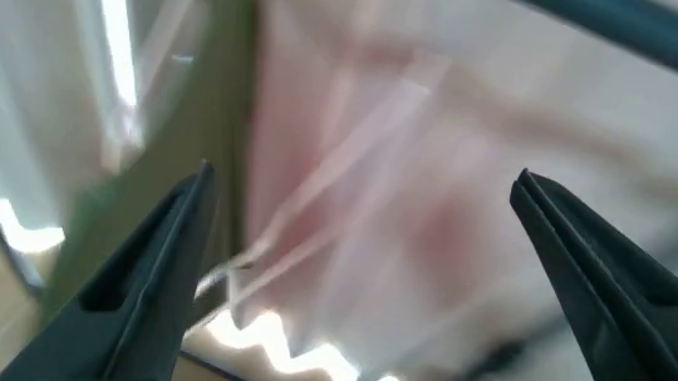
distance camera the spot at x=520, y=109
Depth: 45.4 cm.
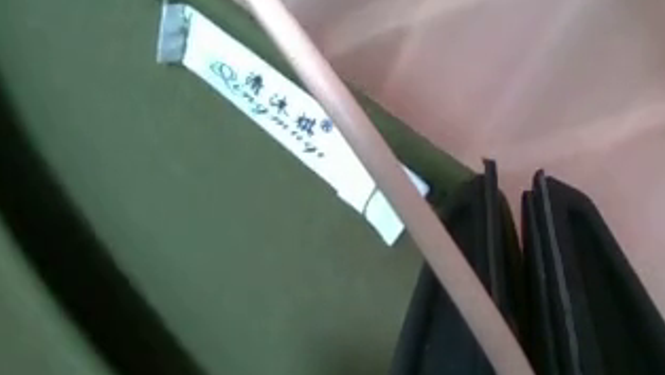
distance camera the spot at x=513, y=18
Depth: 52.2 cm.
